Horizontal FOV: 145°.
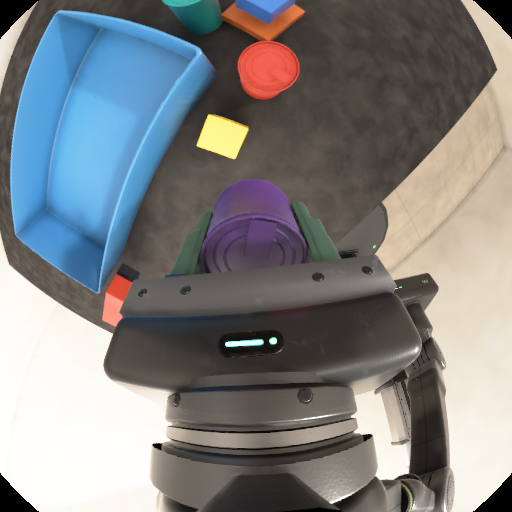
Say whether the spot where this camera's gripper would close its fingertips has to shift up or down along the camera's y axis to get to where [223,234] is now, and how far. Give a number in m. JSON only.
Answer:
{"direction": "down", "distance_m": 0.020}

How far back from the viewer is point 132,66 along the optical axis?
0.18 metres

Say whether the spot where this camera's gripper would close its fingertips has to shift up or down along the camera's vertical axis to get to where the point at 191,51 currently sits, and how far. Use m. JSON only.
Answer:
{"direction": "up", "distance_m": 0.190}

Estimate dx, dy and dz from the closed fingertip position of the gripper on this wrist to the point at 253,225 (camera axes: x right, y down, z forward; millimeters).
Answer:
(1, 16, -61)

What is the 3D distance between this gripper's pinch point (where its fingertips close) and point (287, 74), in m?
0.18

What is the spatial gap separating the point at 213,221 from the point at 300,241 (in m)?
0.05

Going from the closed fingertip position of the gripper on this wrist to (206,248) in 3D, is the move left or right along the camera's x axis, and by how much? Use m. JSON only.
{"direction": "left", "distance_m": 0.025}

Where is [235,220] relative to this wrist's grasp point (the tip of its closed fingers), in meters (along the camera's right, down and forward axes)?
(-0.007, 0.014, -0.065)

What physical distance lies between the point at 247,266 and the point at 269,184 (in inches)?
2.50

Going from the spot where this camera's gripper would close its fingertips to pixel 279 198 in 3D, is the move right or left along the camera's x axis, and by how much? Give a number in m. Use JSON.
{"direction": "right", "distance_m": 0.018}

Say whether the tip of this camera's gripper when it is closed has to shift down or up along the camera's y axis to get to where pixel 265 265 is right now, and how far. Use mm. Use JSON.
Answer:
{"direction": "down", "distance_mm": 37}

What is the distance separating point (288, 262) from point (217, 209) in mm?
56

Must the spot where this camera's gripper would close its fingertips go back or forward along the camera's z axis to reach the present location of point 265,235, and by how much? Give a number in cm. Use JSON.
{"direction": "back", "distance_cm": 5.7}

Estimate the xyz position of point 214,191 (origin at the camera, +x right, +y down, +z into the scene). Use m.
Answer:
(-0.076, -0.119, 0.354)

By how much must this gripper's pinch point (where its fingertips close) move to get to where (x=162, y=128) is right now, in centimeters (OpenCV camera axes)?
(-11.5, -12.9, 3.9)

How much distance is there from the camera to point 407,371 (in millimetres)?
398

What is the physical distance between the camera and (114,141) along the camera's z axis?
26.4cm

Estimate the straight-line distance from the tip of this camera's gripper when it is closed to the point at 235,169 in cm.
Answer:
21.0

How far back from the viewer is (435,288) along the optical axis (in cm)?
47.4

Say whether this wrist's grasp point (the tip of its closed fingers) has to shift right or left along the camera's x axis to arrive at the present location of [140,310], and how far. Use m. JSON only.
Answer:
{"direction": "left", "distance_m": 0.042}
